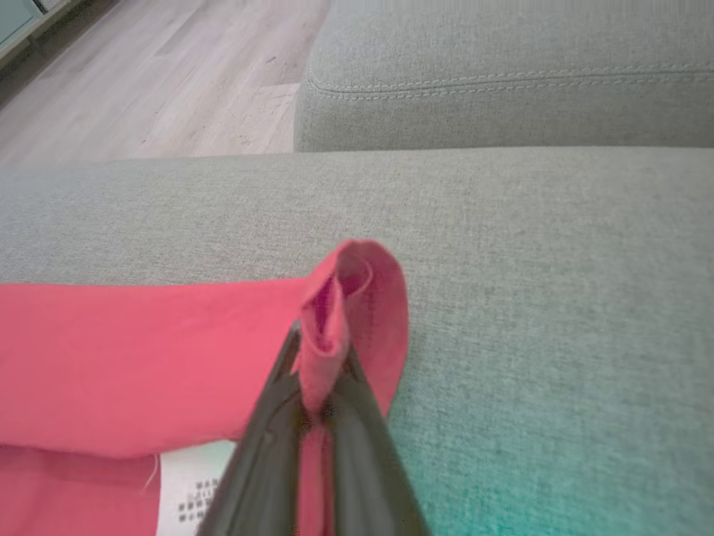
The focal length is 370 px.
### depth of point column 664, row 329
114 millimeters

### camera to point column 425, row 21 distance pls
312 millimeters

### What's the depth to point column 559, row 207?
155 millimeters

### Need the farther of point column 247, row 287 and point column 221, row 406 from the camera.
Point column 247, row 287

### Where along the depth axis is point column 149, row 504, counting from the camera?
91 millimeters

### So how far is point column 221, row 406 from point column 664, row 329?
132 millimeters

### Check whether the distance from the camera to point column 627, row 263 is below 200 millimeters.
Yes

